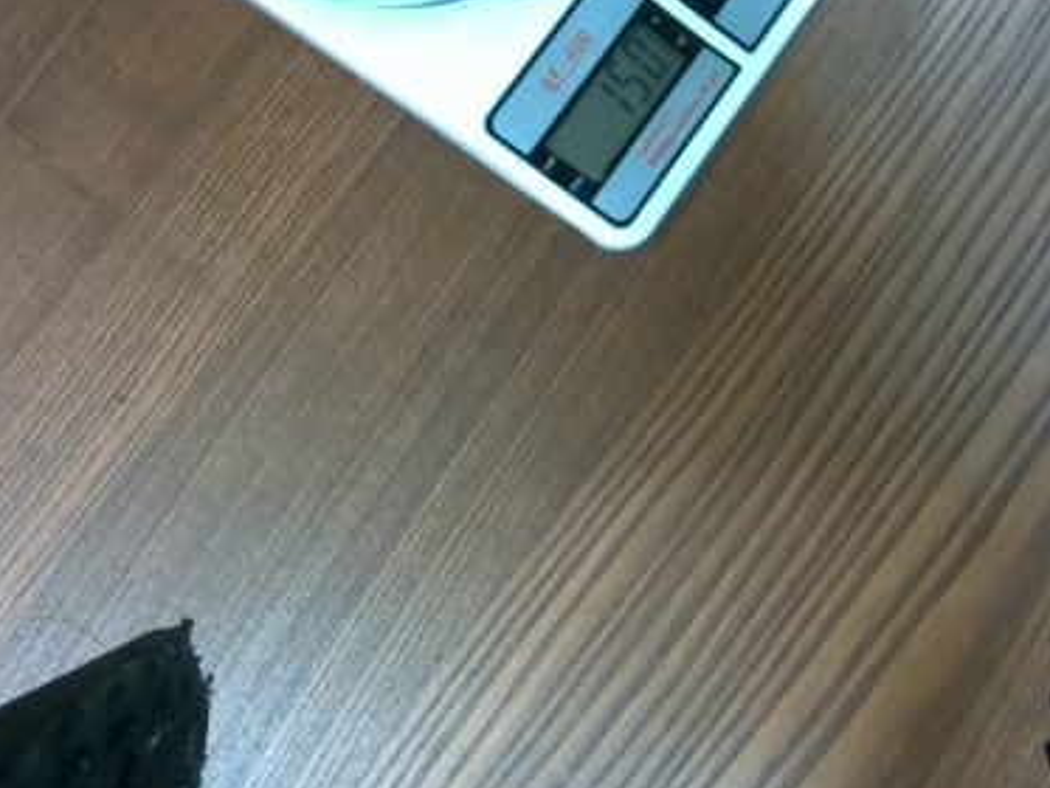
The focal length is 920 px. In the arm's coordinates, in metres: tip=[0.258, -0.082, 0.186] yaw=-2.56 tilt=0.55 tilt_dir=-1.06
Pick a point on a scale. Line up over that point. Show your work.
Scale: pixel (581, 68)
Going straight down, the gripper lands at: (619, 527)
Gap right in the picture ≈ -0.015 m
Gap up in the picture ≈ 0.144 m
Picture right, in the arm's axes = (cos(yaw), sin(yaw)) = (cos(-2.56), sin(-2.56)) = (-0.836, -0.549)
Picture up, in the arm's axes = (-sin(yaw), cos(yaw)) = (0.549, -0.836)
Move = gap right × picture right + gap up × picture up = -0.015 × (-0.836, -0.549) + 0.144 × (0.549, -0.836) = (0.092, -0.112) m
New position = tip + move = (0.258, -0.082) + (0.092, -0.112) = (0.350, -0.194) m
Distance to move = √(0.092² + (-0.112)²) = 0.145 m
Lined up already (within 0.02 m)? 0.145 ≥ 0.02, so no
